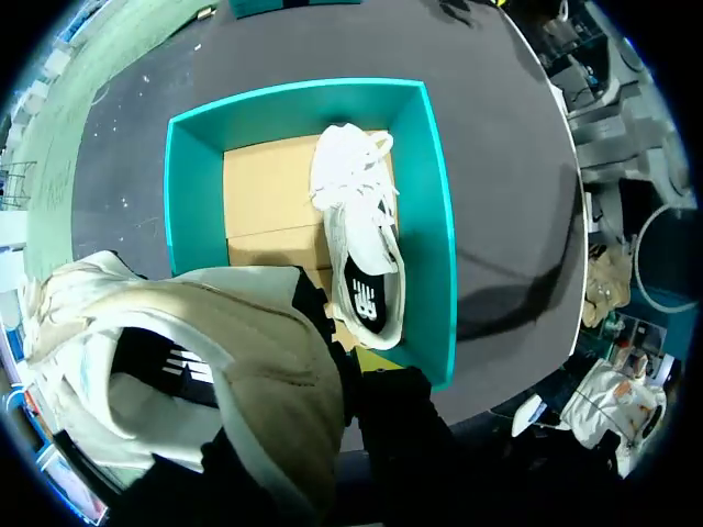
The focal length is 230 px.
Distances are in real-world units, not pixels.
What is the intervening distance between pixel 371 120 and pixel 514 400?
2.224m

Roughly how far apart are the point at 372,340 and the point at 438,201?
17.1 cm

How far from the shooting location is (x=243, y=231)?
1.076ft

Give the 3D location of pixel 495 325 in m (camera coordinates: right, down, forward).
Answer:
(0.312, 0.128, 0.390)

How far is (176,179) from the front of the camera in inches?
7.99

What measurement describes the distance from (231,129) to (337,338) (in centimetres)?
34.9

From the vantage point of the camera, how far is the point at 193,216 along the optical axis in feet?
0.794

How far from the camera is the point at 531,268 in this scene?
38.4 cm

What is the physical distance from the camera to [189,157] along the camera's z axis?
0.739 feet

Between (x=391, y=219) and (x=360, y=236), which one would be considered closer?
(x=360, y=236)

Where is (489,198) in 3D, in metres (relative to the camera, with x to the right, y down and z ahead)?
(0.269, -0.120, 0.358)

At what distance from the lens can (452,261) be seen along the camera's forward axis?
0.218 meters

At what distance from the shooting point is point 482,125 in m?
0.340

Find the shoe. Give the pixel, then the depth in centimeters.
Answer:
[363, 243], 23.2 centimeters

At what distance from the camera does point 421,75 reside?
320mm

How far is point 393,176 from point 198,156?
0.941ft

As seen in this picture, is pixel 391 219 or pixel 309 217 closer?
pixel 391 219

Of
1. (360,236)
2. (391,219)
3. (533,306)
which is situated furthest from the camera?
(533,306)
